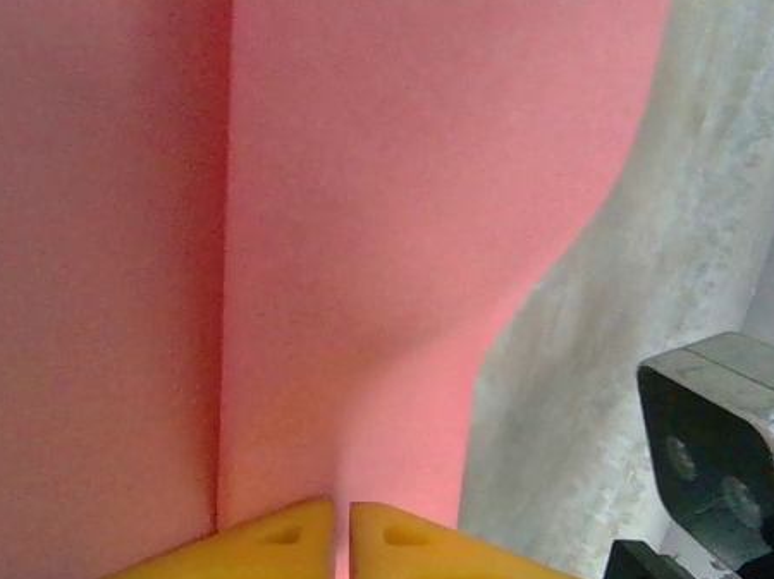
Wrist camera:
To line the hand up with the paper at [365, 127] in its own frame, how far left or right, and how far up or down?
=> The gripper should go 0.003 metres to the right and 0.052 metres up.
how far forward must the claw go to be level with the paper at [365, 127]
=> Still 0.020 metres.
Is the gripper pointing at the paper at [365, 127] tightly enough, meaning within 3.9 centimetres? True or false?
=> false
